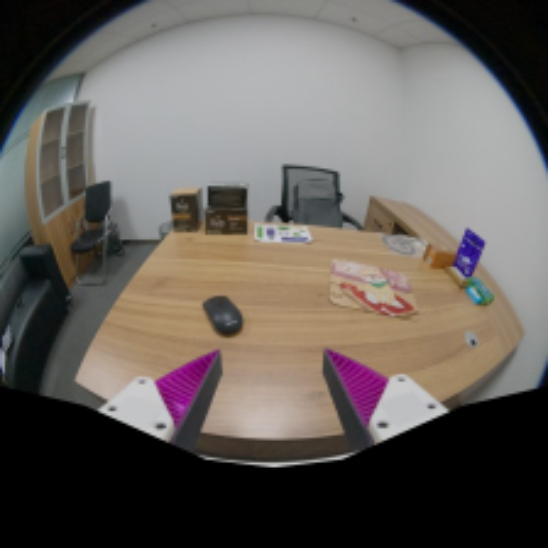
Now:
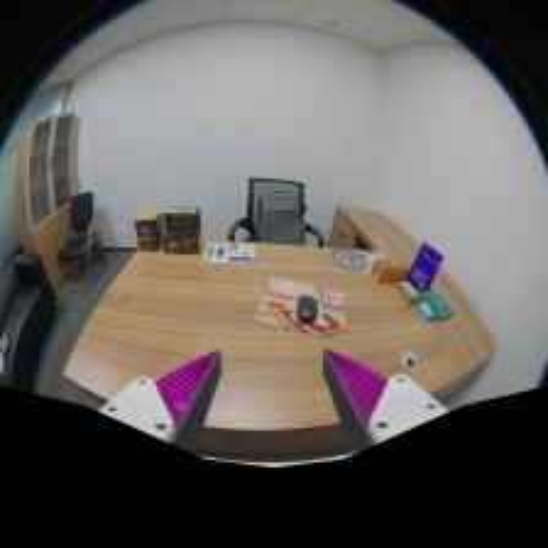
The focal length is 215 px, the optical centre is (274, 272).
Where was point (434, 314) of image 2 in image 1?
[481, 298]
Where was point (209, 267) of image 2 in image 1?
[262, 248]
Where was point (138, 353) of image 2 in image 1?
[186, 348]
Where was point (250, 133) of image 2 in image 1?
[279, 121]
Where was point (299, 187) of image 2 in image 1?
[333, 175]
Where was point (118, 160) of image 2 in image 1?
[137, 148]
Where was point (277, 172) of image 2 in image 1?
[308, 161]
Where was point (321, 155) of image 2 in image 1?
[351, 145]
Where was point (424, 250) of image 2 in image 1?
[467, 236]
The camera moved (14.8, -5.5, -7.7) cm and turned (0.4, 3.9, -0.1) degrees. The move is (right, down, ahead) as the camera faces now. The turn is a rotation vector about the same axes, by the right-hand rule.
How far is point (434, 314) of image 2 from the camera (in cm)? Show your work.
Match in image 1: (481, 298)
Lens distortion: too large to triangulate
Estimated depth ≈ 62.3 cm
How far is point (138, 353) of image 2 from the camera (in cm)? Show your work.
Match in image 1: (186, 348)
Lens distortion: too large to triangulate
Estimated depth ≈ 41.5 cm
